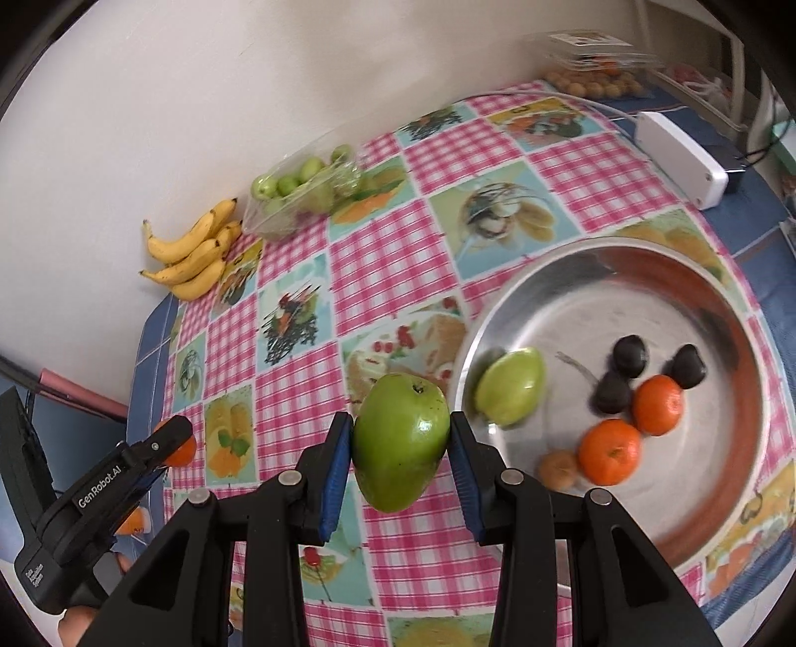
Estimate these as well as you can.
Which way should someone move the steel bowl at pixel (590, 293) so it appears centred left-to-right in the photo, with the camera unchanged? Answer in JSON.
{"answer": "left"}
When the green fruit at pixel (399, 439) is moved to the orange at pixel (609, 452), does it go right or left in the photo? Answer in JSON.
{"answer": "right"}
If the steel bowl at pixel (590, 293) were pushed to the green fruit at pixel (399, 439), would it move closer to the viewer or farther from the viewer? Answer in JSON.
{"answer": "closer"}
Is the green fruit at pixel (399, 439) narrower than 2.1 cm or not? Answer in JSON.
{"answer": false}
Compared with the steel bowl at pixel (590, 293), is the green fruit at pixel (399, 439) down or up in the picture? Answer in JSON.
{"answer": "down"}
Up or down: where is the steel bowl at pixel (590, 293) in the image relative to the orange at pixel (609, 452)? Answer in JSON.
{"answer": "up"}
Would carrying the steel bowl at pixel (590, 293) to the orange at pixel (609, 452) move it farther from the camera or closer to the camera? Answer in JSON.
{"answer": "closer"}
